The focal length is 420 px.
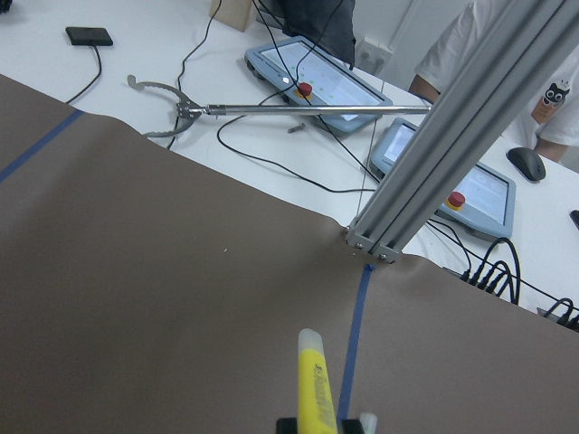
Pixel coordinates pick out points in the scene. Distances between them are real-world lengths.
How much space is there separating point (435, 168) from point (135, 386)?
34.1 centimetres

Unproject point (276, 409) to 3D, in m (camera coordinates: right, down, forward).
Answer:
(-0.012, 0.167, 0.368)

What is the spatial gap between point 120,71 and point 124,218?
1.476ft

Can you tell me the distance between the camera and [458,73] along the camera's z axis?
0.372 m

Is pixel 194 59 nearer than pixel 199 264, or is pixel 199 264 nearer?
pixel 199 264

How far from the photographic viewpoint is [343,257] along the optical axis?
1.663ft

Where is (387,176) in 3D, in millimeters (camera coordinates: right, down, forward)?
(107, -46, 456)

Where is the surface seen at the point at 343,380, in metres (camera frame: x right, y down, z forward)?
(0.052, 0.157, 0.407)

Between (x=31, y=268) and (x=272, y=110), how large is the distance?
52.1cm

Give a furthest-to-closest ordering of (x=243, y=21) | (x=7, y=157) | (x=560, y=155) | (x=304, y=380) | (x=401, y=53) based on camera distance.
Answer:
(x=401, y=53) > (x=560, y=155) > (x=243, y=21) > (x=7, y=157) > (x=304, y=380)

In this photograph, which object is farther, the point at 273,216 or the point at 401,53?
the point at 401,53

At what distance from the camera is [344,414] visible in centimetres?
38.5

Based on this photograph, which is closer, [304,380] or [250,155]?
[304,380]

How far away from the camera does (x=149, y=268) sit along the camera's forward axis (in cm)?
41.6

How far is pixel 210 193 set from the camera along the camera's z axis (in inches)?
19.91

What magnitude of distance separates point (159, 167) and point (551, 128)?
48.12 inches

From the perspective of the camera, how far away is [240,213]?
501mm

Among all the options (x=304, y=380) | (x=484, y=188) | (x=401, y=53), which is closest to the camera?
(x=304, y=380)

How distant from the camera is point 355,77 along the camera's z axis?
1.002 metres

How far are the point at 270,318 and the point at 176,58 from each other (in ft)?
2.143

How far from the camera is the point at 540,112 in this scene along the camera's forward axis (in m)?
1.226

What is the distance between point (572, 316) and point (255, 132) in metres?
0.618

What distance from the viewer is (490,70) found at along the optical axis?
353 millimetres
